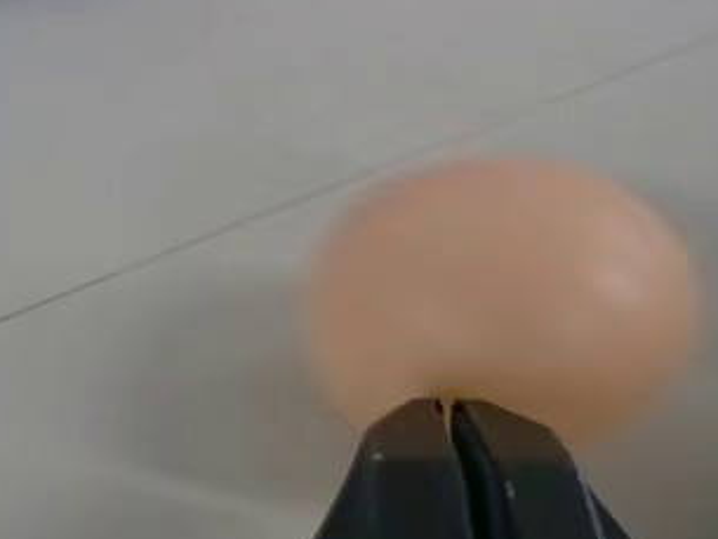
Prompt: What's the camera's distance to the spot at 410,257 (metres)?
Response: 0.103

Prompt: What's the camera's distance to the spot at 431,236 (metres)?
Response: 0.104

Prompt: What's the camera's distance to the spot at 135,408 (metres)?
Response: 0.142

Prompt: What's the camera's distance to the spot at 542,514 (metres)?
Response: 0.068

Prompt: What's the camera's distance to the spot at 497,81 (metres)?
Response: 0.192

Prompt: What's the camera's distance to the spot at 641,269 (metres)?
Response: 0.104

